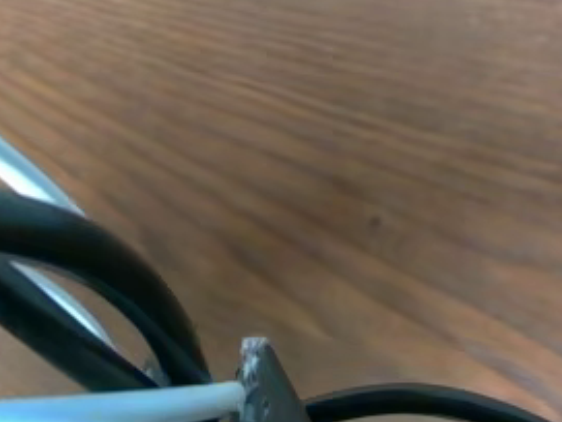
> Quick check: how far is the spot at x=125, y=46 from the spot at x=36, y=65, in cm?
6.2 cm
> Taking the spot at x=13, y=209 as the closer one, how much farther is the spot at x=125, y=46, in cm?
28.2 cm
> Report the depth value at the spot at x=36, y=65. Give it in cm.
36.9 cm
> From the viewpoint of this shot, is the spot at x=217, y=414 under 6 cm away? True or false?
false
> quick q: the spot at x=465, y=300 under 10 cm from the cam? True or false?
false
> Depth of the spot at x=426, y=238 from the viewer, in cm?
25.3 cm
> Let me know the depth of the spot at x=230, y=336. Give it in cm.
26.7 cm
